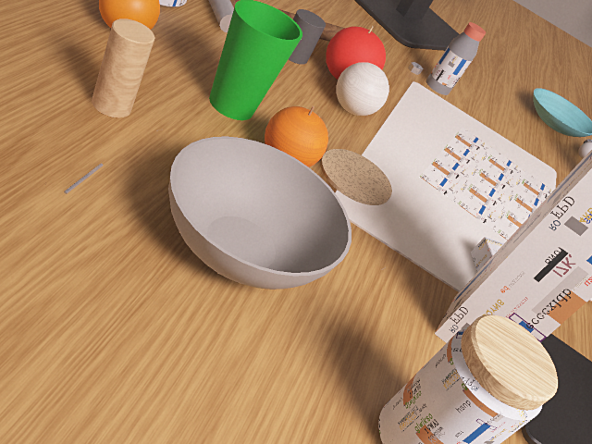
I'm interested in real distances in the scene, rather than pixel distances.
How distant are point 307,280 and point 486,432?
0.16m

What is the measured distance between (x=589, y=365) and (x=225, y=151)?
41.3cm

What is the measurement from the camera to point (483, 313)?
53.5cm

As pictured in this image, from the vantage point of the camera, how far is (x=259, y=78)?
642 millimetres

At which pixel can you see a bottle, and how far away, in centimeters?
[455, 59], 95.6 centimeters

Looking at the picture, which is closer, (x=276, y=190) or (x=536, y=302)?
(x=536, y=302)

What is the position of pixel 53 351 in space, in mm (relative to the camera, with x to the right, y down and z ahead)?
(-155, 82, 395)

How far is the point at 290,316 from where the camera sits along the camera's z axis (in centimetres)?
50.7

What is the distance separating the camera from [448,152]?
847 millimetres

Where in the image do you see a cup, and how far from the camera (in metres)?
(252, 57), 0.623 metres

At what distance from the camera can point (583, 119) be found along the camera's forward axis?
113.9 cm

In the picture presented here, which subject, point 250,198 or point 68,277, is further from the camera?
point 250,198

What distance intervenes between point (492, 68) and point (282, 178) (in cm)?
77.4

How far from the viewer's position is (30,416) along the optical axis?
0.36m

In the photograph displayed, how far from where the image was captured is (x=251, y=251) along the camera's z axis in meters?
0.54

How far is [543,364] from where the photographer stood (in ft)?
1.32

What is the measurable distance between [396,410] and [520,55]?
3.642 feet

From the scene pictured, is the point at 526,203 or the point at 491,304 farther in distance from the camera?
the point at 526,203

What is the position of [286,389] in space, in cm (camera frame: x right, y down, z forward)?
(-0.7, 12.2, 45.3)

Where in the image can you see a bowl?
(256, 213)

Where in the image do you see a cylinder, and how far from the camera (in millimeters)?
(122, 67), 556 millimeters
